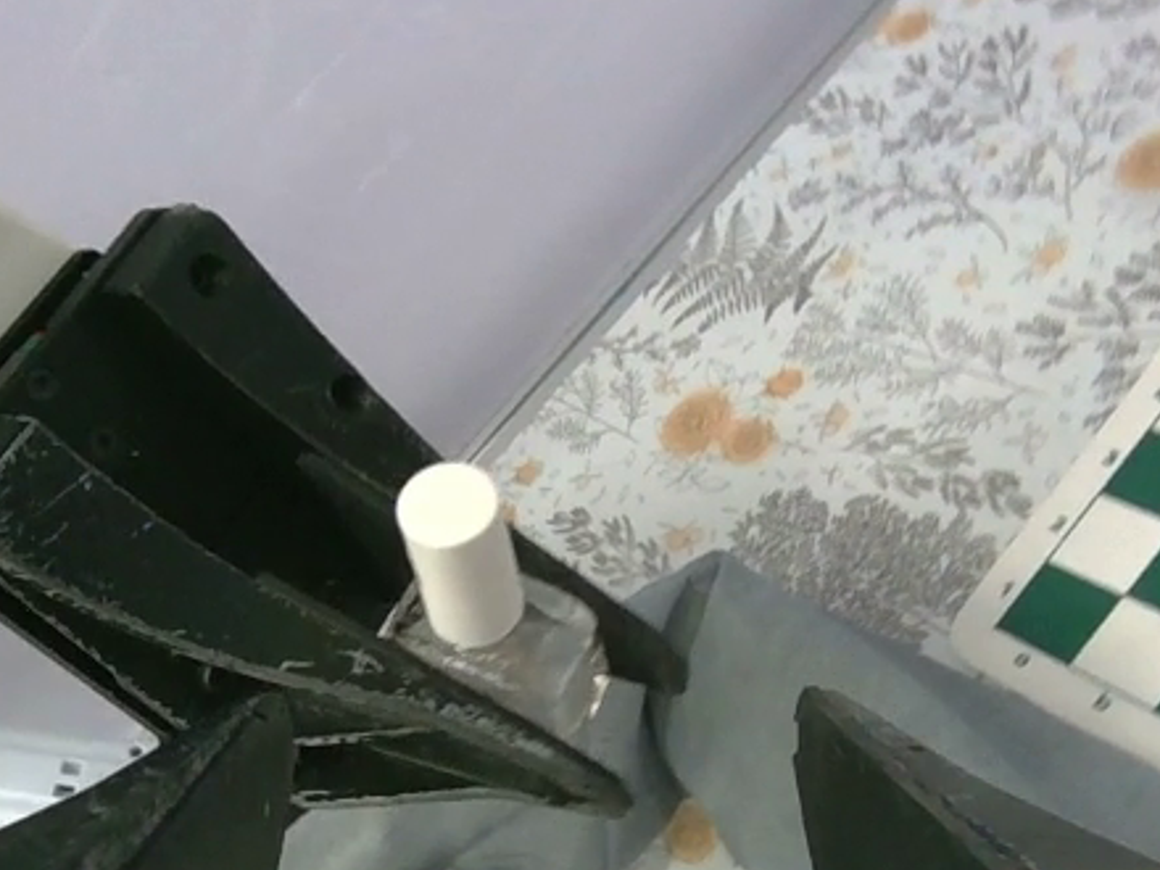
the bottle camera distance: 19.1 centimetres
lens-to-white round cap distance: 17.1 centimetres
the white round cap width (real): 1.5 centimetres
